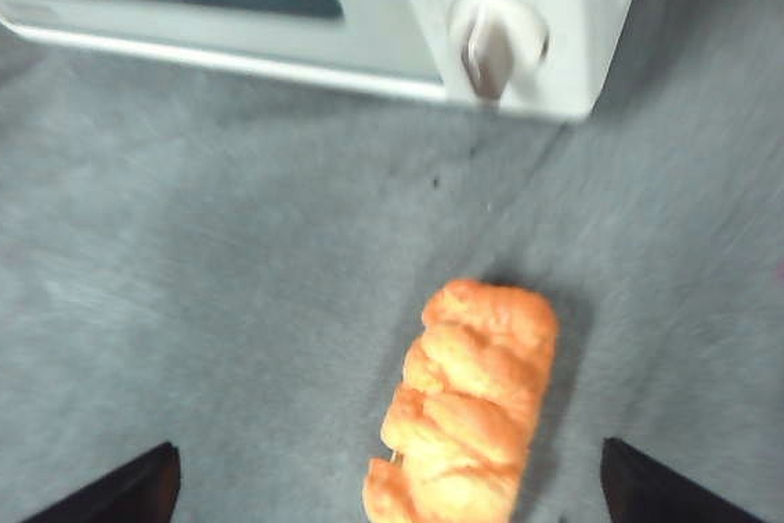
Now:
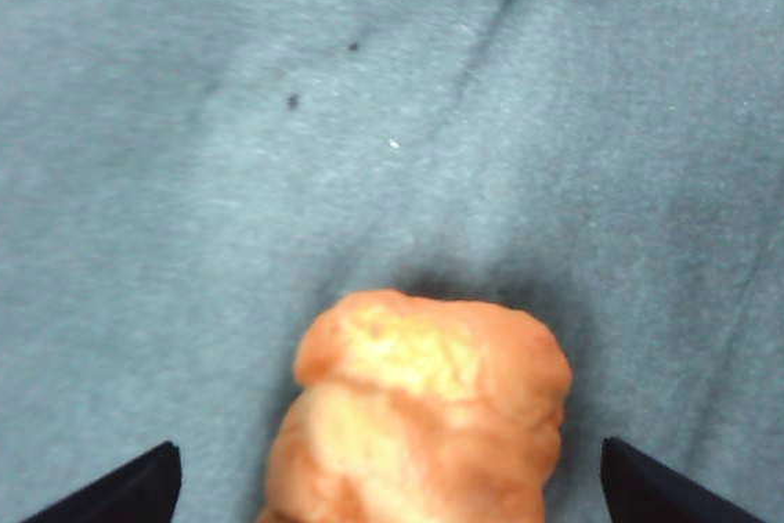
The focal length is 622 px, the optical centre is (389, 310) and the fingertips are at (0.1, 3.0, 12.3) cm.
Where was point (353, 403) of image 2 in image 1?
[446, 329]
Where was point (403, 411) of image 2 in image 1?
[469, 334]
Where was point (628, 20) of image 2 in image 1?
[633, 142]
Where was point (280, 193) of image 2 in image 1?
[423, 230]
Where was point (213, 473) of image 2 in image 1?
[375, 377]
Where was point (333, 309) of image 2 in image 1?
[443, 288]
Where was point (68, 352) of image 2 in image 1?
[307, 309]
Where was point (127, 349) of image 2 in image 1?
[337, 309]
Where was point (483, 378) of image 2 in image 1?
[510, 322]
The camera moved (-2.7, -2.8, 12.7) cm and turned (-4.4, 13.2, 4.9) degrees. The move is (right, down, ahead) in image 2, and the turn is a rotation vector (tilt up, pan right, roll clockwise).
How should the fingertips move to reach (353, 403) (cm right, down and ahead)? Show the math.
Same point in image 1: (446, 329)
Lens distortion: small
Corrected for the turn = (446, 329) rotated by (4.4, -13.2, -4.9) degrees = (301, 282)
Disparity in y = 282 - 403 = -121 px
Pixels from centre = 282 - 310 = -28 px
Depth = (focal length · move down - pixels from centre · move ahead) / disparity = (622 · (-2.8) - (-28) · 12.7) / (-121) = (-1741.6 - (-355.6)) / (-121) = -1386 / (-121) = 11.5 cm
Right of the camera = (x - centre x) · depth / focal length = (353 - 389) · 11.5 / 622 = -0.7 cm
Down from the camera = (y - centre y) · depth / focal length = (403 - 310) · 11.5 / 622 = 1.7 cm
From the fingertips = (right, down, depth) - fingertips = (-0.7, 1.7, 11.5) - (0.1, 3.0, 12.3) = (-0.8, -1.3, -0.8) cm
Would the fingertips close on that exact spot? maybe
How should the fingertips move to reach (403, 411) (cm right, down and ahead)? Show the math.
Same point in image 1: (469, 334)
Lens distortion: small
Corrected for the turn = (469, 334) rotated by (4.4, -13.2, -4.9) degrees = (325, 285)
Disparity in y = 285 - 411 = -126 px
Pixels from centre = 285 - 310 = -25 px
Depth = (focal length · move down - pixels from centre · move ahead) / disparity = (622 · (-2.8) - (-25) · 12.7) / (-126) = (-1741.6 - (-317.5)) / (-126) = -1424.1 / (-126) = 11.3 cm
Right of the camera = (x - centre x) · depth / focal length = (403 - 389) · 11.3 / 622 = 0.3 cm
Down from the camera = (y - centre y) · depth / focal length = (411 - 310) · 11.3 / 622 = 1.8 cm
From the fingertips = (right, down, depth) - fingertips = (0.3, 1.8, 11.3) - (0.1, 3.0, 12.3) = (0.2, -1.2, -1.0) cm
Would the fingertips close on that exact spot? maybe
